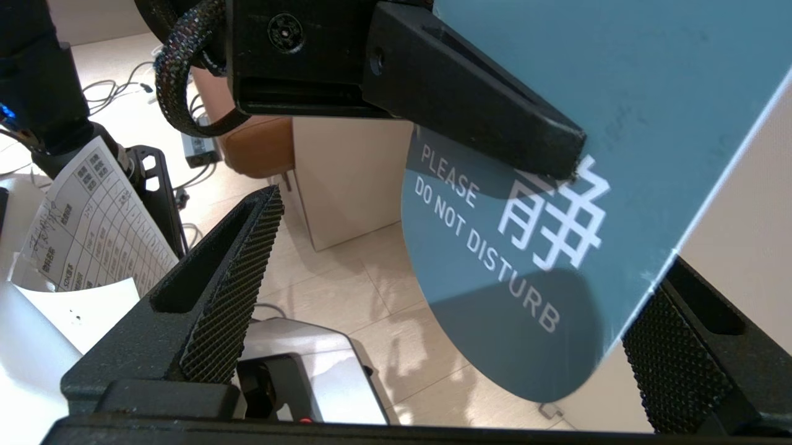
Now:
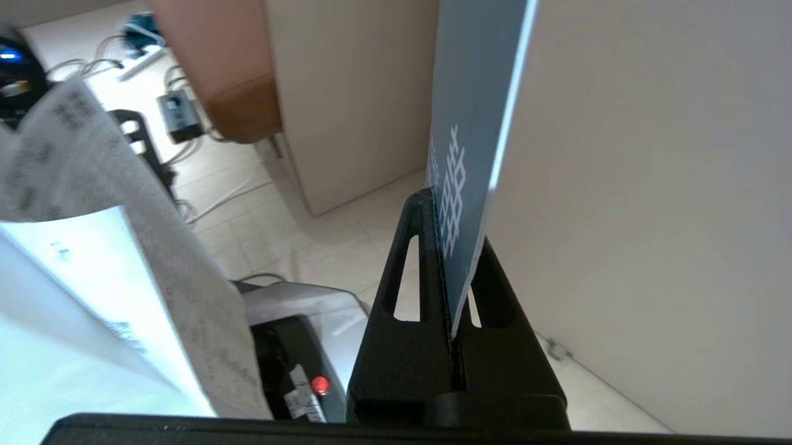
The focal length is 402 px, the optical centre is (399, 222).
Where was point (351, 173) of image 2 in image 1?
[356, 212]
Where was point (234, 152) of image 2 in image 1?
[246, 181]
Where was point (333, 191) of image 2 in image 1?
[337, 228]
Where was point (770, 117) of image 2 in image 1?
[745, 216]
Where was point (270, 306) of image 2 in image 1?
[265, 341]
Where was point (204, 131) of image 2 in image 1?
[220, 158]
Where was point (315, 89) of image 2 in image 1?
[328, 133]
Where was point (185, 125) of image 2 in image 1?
[203, 151]
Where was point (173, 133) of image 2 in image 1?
[191, 158]
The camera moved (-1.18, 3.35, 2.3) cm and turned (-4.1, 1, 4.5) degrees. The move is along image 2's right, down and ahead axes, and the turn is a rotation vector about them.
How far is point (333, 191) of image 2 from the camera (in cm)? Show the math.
In image 1: (337, 228)
Lens distortion: small
With the camera's turn undone = (337, 228) rotated by (4.1, -1, -4.5) degrees = (329, 204)
Parallax in y = 204 − 191 = 13 px
Pixels from centre = 204 − 222 = -18 px
Depth = (focal length × move down − pixels from centre × move ahead) / parallax = (402 × 3.35 − (-18) × 2.3) / 13 = (1346.7 − (-41.4)) / 13 = 1388.1 / 13 = 106.8 cm
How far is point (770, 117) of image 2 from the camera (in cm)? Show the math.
In image 1: (745, 216)
Lens distortion: small
With the camera's turn undone = (745, 216) rotated by (4.1, -1, -4.5) degrees = (732, 161)
Parallax in y = 161 − 117 = 44 px
Pixels from centre = 161 − 222 = -61 px
Depth = (focal length × move down − pixels from centre × move ahead) / parallax = (402 × 3.35 − (-61) × 2.3) / 44 = (1346.7 − (-140.3)) / 44 = 1487 / 44 = 33.8 cm
